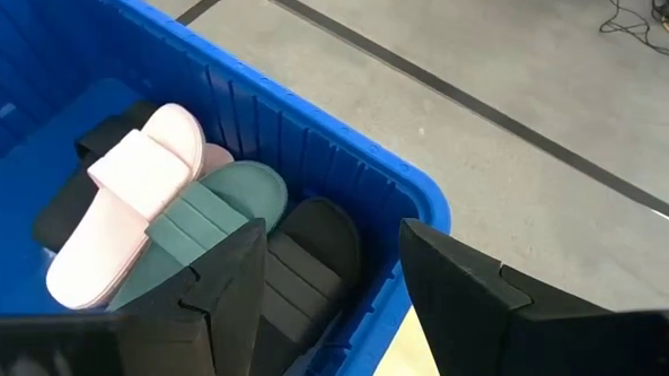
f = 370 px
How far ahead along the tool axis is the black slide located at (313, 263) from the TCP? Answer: 0.205 m
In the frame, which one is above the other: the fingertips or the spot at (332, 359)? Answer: The fingertips
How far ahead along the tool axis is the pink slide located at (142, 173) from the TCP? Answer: 0.276 m
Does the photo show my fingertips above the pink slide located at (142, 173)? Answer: No
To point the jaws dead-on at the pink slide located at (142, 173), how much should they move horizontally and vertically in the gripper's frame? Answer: Left: 0.191 m / down: 0.087 m
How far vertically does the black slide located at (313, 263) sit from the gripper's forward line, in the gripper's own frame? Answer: Down: 0.153 m
